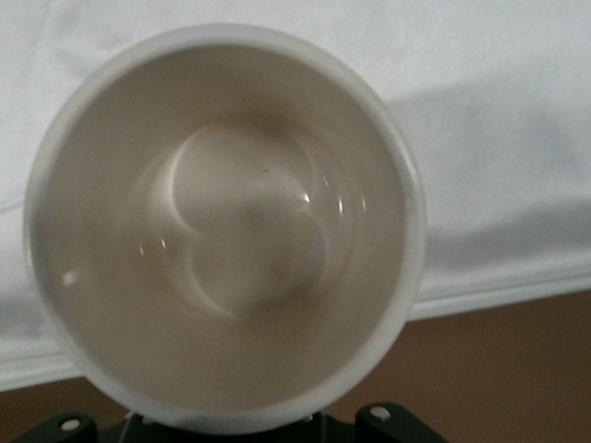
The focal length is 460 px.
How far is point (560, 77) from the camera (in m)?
0.23
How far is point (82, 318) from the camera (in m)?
0.13
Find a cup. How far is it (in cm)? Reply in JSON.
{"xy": [225, 210], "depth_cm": 18.4}
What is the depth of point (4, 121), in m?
0.27
